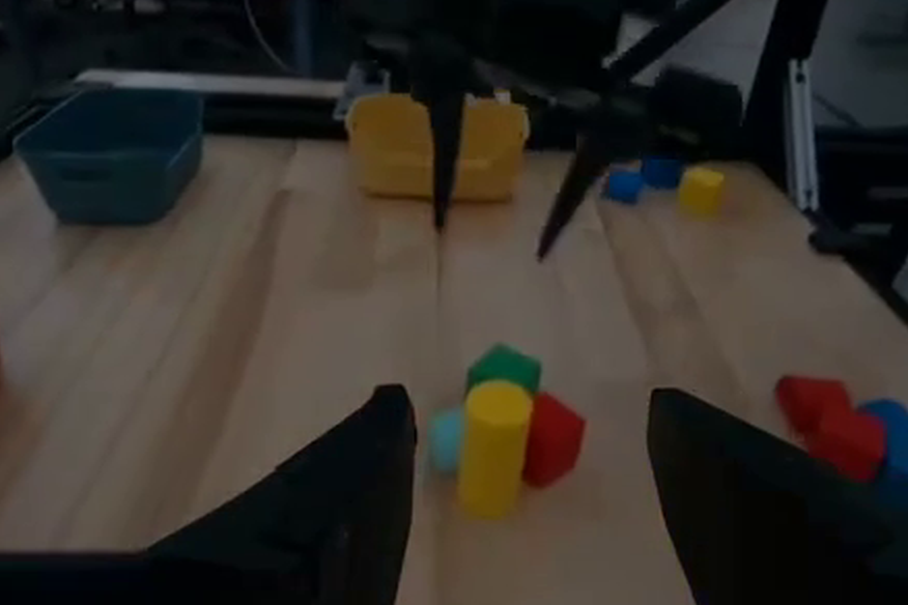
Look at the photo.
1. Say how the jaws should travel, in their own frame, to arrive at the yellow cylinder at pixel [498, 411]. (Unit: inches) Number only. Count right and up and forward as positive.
(-0.1, -3.3, 6.2)
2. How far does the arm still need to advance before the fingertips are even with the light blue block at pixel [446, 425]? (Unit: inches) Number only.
7.7
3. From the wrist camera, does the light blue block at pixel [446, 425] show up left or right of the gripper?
left
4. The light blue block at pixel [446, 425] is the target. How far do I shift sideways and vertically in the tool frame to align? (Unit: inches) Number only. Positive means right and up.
(-1.1, -4.5)
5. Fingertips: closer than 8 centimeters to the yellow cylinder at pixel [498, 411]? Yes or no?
No.
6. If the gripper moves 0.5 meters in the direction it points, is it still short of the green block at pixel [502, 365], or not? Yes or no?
No.
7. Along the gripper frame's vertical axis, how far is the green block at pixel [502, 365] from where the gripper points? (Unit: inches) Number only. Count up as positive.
-3.6
